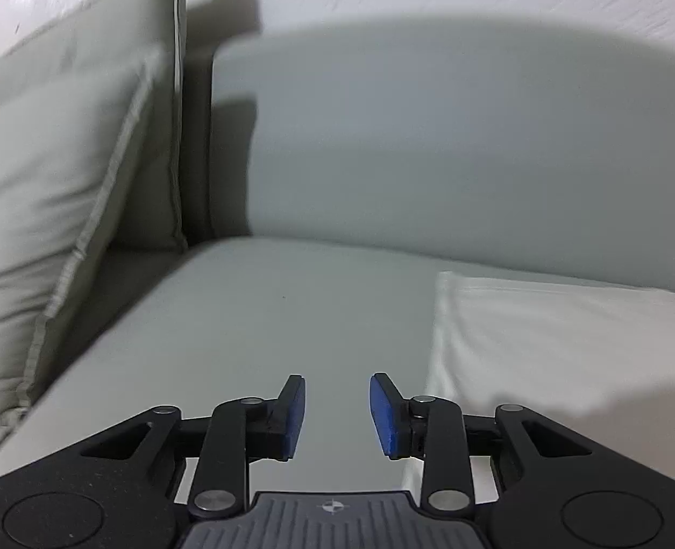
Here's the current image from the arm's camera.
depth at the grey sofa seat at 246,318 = 14 inches.
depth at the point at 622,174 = 13 inches.
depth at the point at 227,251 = 19 inches.
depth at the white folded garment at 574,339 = 11 inches.
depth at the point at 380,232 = 18 inches.
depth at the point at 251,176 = 19 inches.
